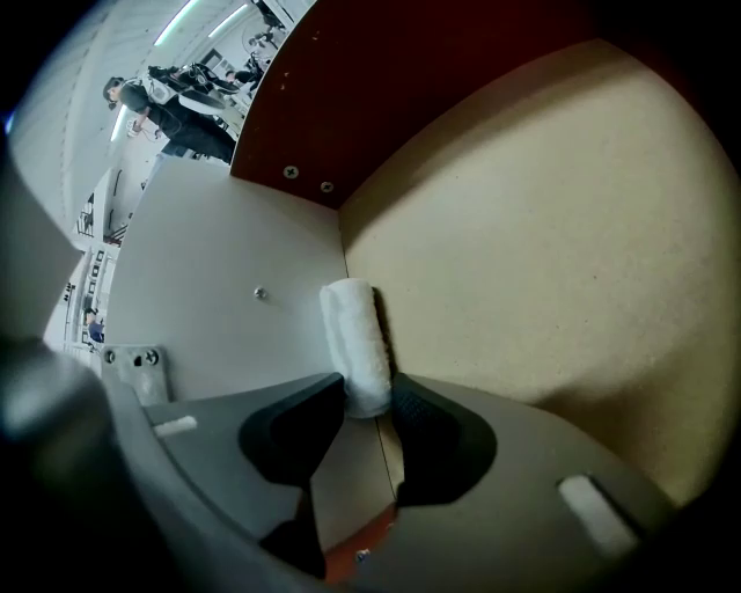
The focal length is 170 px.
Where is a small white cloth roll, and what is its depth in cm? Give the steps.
Location: (349, 307)
Edge pixels: (331, 354), (383, 342)
Apparent size = √((383 - 331)² + (354 - 342)²) = 53 px
Physical size ≈ 3.3 cm
Depth = focal length · physical size / apparent size = 170 · 3.3 / 53 = 10.6 cm
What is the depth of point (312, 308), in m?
0.12
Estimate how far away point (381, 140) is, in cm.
10.4
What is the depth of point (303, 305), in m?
0.11
